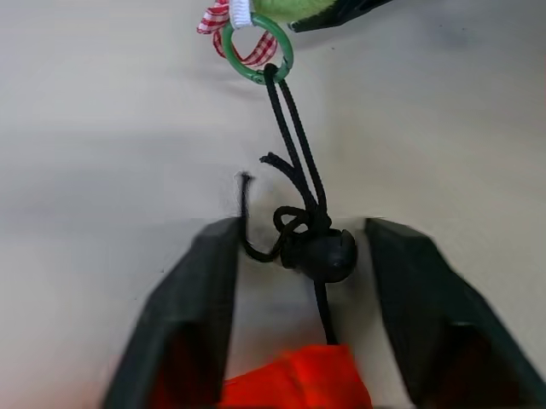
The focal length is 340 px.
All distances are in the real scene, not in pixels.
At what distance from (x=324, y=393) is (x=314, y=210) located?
0.160 feet

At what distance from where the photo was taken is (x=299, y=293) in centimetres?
10.0

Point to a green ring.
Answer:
(257, 53)

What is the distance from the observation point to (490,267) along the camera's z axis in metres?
0.102

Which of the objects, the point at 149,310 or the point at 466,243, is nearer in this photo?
the point at 149,310

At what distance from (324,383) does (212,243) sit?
0.044 metres

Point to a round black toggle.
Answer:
(320,253)

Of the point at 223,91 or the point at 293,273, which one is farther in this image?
the point at 223,91

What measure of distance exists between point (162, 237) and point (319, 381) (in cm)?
6.2

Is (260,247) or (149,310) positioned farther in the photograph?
(260,247)

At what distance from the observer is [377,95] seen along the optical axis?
5.18 inches

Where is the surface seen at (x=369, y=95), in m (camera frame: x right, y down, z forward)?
(0.038, -0.042, 0.131)

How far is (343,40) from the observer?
143mm

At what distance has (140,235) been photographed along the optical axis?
108 mm

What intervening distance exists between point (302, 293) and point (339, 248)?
0.019 metres

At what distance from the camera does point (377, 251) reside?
98mm

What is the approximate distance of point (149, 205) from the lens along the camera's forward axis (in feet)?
0.367

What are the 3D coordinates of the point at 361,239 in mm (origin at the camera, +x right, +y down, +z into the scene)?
(28, 11, 106)

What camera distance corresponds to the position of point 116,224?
11.0 cm
